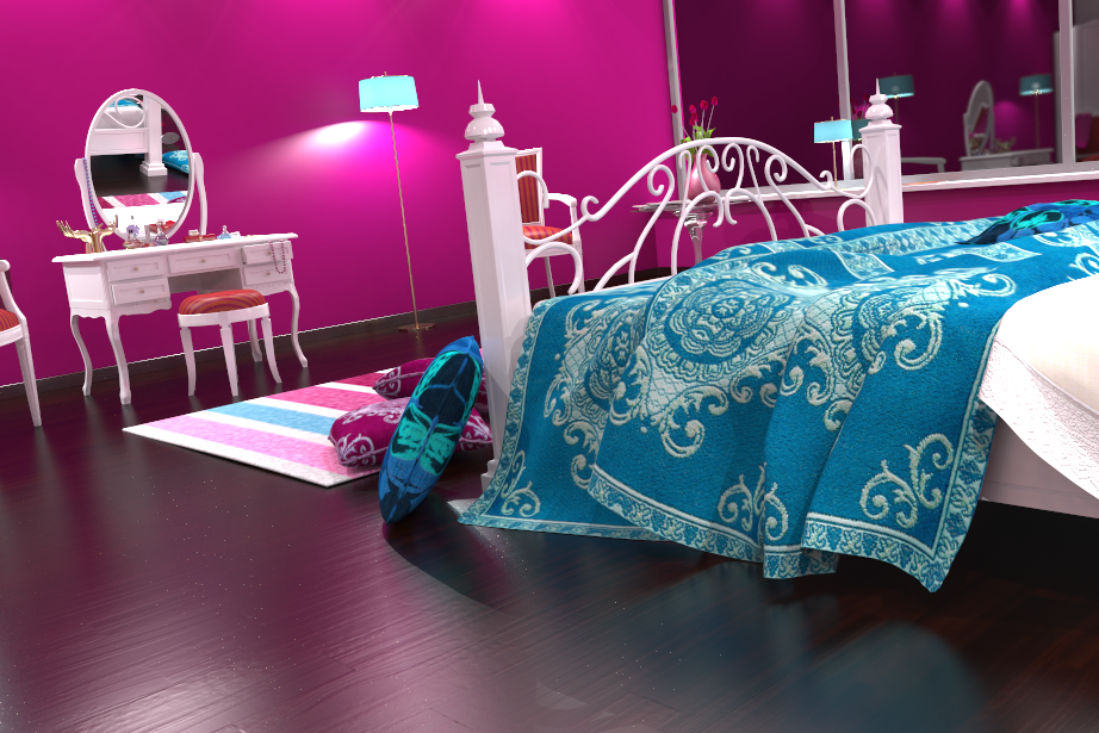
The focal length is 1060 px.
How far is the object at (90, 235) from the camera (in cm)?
439.0
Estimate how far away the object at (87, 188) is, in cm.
447.8
